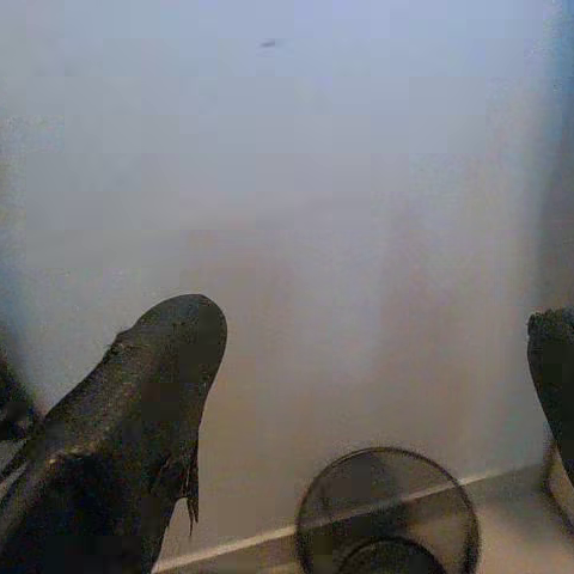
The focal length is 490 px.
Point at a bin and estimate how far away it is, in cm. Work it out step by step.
Pixel: (389, 526)
Edge pixels: (298, 510), (474, 510)
Span in the image = 474 − 298 = 176 px
Actual span ≈ 28.3 cm
Depth = focal length × actual span / span in the image = 490 × 28.3 / 176 = 78.8 cm
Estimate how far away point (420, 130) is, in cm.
53.8
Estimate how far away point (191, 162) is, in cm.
50.7
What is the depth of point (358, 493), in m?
0.833
